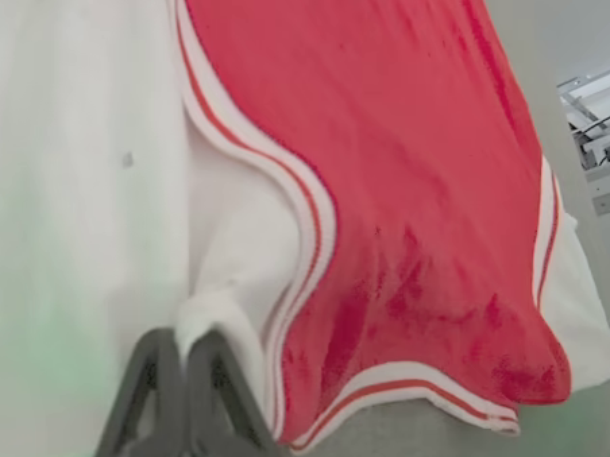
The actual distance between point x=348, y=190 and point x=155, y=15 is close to 8.5 cm.
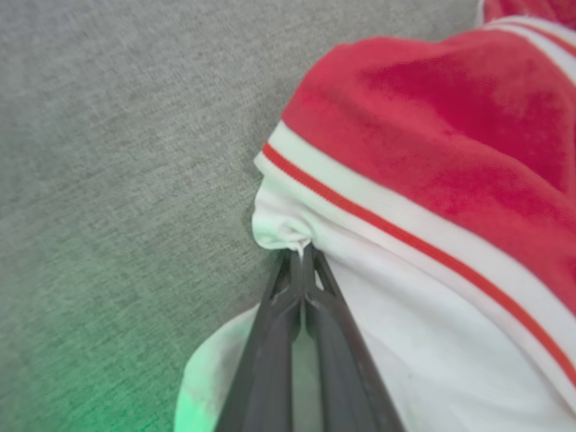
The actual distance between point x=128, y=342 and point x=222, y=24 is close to 12.5 cm.
